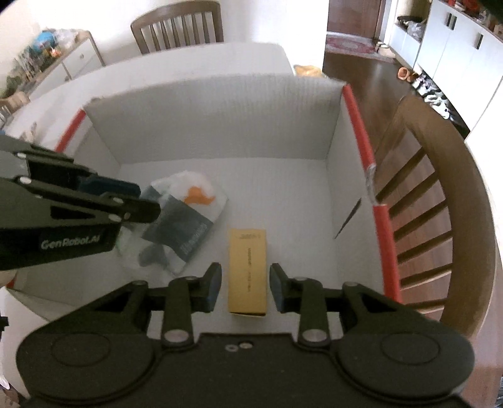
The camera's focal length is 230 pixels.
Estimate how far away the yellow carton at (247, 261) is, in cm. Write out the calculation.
Actual size ~ 7.0 cm
Endpoints: (247, 315), (248, 229)
Size in the image = sqrt((248 - 247)**2 + (315 - 229)**2) = 86 px
Distance = focal length * actual size / size in the image = 230 * 7.0 / 86 = 18.7 cm
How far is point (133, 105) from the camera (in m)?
0.204
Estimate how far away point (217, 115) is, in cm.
21.9
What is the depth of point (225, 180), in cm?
26.0
